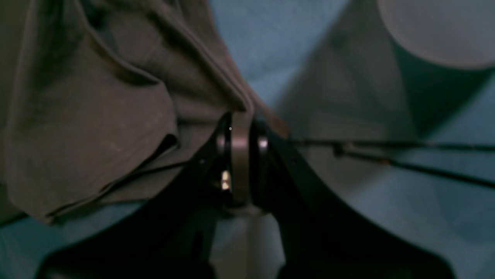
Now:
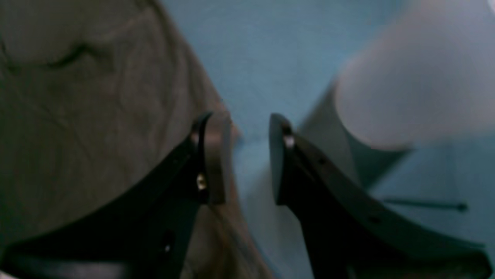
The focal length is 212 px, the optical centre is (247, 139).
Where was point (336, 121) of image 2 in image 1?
[375, 33]
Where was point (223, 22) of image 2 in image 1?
out of view
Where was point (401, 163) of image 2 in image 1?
[492, 91]
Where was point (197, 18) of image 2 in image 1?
out of view
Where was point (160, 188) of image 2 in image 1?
on the gripper
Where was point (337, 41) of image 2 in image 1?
out of view
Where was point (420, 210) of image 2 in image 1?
out of view
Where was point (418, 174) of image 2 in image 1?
out of view
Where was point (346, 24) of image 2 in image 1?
out of view
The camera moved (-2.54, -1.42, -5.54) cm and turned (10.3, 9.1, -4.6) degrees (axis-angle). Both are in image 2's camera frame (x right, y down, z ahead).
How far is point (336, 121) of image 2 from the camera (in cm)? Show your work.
Match in image 1: (375, 33)
Lens distortion: small
With the camera's turn undone = (375, 33) rotated by (-10.3, -9.1, 4.6) degrees = (332, 91)
Shift in y = 91 - 121 = -30 px
Pixels from centre = 91 - 139 = -48 px
Depth = (focal length · move down - pixels from centre · move ahead) / shift = (212 · (-1.42) - (-48) · (-5.54)) / (-30) = (-301.04 - 265.92) / (-30) = -566.96 / (-30) = 18.9 cm
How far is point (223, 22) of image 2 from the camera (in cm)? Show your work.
Match in image 1: out of view, so can't triangulate
Depth ≈ 19.2 cm
